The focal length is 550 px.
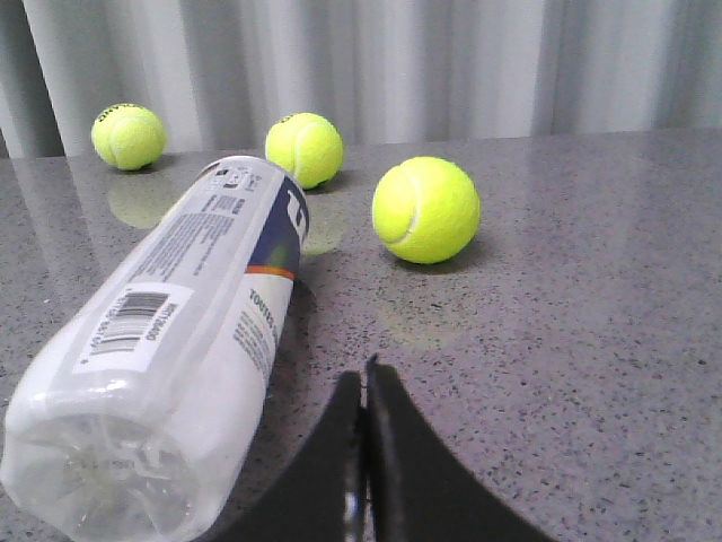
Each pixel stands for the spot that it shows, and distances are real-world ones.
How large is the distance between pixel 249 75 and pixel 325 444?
60.9cm

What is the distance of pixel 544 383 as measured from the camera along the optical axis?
24.3 centimetres

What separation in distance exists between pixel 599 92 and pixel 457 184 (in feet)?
1.318

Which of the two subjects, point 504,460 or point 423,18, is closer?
point 504,460

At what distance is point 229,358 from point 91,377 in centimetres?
4.0

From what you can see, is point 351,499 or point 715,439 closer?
point 351,499

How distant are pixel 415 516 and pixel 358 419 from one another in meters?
0.028

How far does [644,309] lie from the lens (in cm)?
29.4

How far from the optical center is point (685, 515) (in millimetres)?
181

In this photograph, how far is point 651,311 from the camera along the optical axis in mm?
292

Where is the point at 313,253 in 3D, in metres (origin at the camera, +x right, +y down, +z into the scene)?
(-0.030, -0.003, 0.373)

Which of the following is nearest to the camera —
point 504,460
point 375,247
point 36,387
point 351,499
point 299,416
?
point 351,499

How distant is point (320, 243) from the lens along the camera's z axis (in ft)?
1.271

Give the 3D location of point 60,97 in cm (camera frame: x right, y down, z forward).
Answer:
(-32.8, -17.7, 62.0)

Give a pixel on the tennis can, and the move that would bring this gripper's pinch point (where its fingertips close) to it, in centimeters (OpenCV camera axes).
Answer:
(181, 339), offset (-5.7, -0.7, 5.4)

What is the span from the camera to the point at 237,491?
0.200 m

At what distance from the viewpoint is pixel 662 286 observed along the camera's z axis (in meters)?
0.315

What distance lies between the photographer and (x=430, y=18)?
59.1 centimetres
